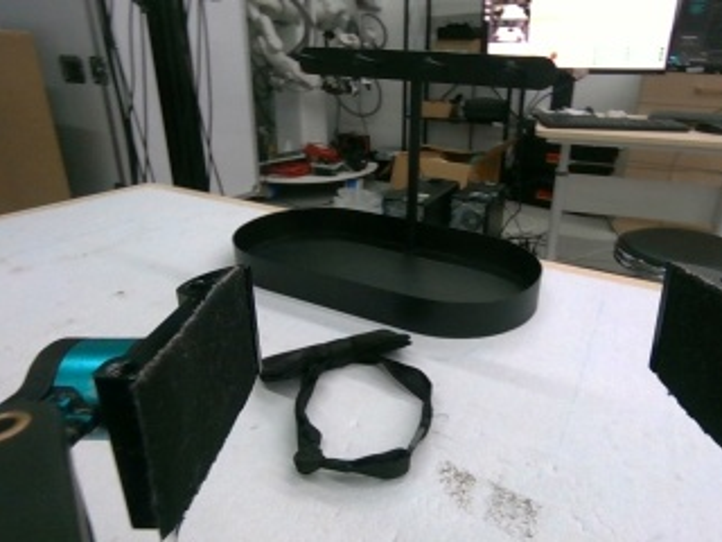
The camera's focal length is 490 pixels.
the spot at pixel <283, 44> depth from viewpoint:
294 centimeters
the spot at pixel <321, 290> distance from viewpoint:
40 centimeters
lens-to-spot at pixel <402, 448> distance:
26 centimeters
the spot at pixel <244, 425> observed depth:
28 centimeters
the spot at pixel <244, 425> distance from the spot at pixel <283, 44>:
304 centimeters
lens-to-spot at pixel <366, 493> distance:
23 centimeters
the spot at pixel <443, 143> z-depth:
338 centimeters
